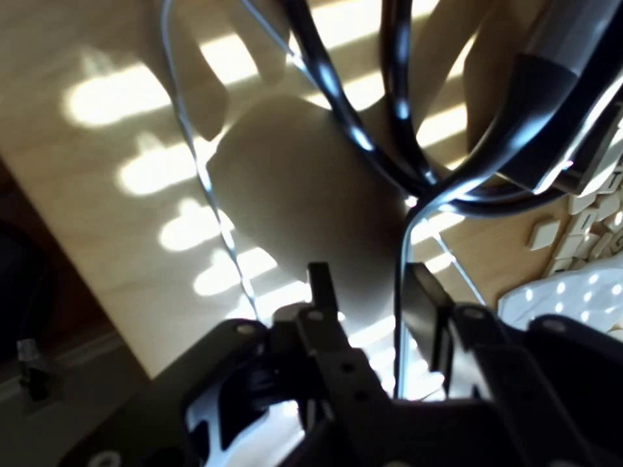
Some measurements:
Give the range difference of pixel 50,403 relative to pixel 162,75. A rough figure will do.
80 cm
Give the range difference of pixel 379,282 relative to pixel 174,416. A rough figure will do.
16 cm
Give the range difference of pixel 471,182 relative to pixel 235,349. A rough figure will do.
8 cm
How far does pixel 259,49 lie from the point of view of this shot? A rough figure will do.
16 cm
